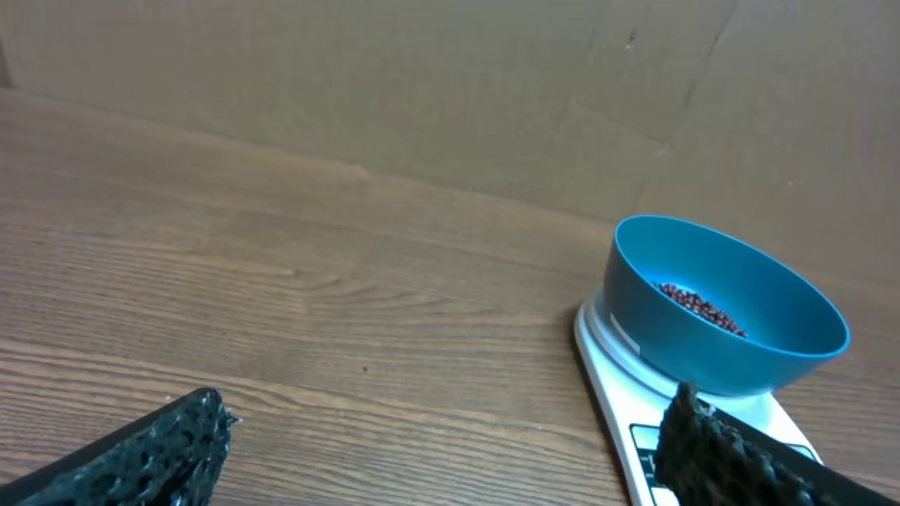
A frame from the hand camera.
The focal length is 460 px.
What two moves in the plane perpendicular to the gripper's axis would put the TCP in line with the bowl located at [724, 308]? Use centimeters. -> To line the gripper up with the bowl located at [724, 308] in its own frame, it should move 24.5 centimeters right and 15.0 centimeters down.
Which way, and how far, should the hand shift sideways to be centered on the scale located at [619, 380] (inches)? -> About 4.8 inches right, I think.
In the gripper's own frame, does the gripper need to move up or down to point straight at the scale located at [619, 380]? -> In the gripper's frame, the vertical direction toward the scale located at [619, 380] is down.
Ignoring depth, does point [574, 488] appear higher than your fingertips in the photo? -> No.
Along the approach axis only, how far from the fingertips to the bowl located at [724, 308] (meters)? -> Roughly 0.273 meters ahead of the tips.
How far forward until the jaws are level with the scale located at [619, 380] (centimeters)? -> 18.7 centimeters along the approach axis.
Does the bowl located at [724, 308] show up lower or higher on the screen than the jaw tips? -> In the shot, the bowl located at [724, 308] appears higher than the jaw tips.
